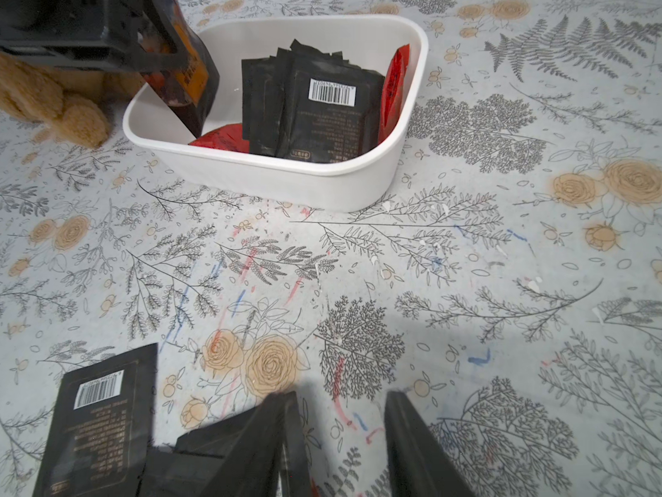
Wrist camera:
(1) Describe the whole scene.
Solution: A white, rounded container holding black and red packets sits on a surface printed with flowers, ferns and leafy sprigs. More black packets lie at the lower left, close to dark gripper fingers at the bottom edge. At the upper left, another dark gripper-like device is by a dark and orange packet over the container, with something brown and fuzzy beside it.
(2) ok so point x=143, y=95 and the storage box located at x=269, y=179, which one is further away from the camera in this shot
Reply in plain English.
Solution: My answer is point x=143, y=95.
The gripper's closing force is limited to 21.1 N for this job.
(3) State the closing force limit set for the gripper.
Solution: 21.1 N
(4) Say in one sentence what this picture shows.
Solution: A gripper's view of a table with a patterned cover, where flat dark packets lie near the bottom edge and more packets sit in a white container.
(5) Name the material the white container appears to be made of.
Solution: Smooth plastic
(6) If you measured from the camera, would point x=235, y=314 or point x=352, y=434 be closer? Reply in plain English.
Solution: point x=352, y=434
